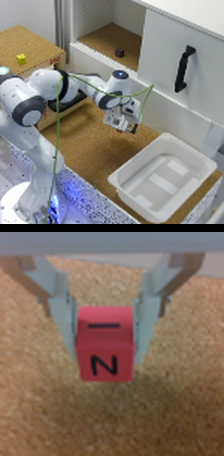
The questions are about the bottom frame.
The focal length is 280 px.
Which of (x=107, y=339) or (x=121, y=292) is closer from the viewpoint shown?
(x=107, y=339)

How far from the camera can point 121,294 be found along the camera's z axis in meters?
0.291

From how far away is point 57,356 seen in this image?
0.784ft

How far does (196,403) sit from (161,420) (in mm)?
31

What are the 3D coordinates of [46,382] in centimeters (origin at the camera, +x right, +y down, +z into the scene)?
(-5.4, 3.0, 22.1)

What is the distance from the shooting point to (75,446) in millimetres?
191

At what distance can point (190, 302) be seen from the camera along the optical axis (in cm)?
28.3

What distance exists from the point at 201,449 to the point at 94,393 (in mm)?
84

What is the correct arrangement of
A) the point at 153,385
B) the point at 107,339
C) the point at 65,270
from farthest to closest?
the point at 65,270, the point at 153,385, the point at 107,339

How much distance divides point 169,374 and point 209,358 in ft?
0.132

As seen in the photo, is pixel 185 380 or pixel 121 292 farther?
pixel 121 292

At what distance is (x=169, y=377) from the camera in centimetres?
22.8

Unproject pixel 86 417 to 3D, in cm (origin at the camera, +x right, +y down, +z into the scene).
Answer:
(-2.0, 5.3, 20.2)

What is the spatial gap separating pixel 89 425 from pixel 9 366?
0.281ft

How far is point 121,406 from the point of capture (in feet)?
0.685

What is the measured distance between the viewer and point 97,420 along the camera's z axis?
0.661 feet

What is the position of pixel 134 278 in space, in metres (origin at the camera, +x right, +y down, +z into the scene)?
(0.022, -0.071, 0.304)

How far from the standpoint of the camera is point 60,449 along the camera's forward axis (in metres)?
0.190

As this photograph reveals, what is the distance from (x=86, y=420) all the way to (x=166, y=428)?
0.057m

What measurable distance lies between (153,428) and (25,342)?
0.435 feet

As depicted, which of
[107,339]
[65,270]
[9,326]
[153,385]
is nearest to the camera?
[107,339]

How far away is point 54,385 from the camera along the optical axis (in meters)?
0.220

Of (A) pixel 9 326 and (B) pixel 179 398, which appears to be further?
(A) pixel 9 326
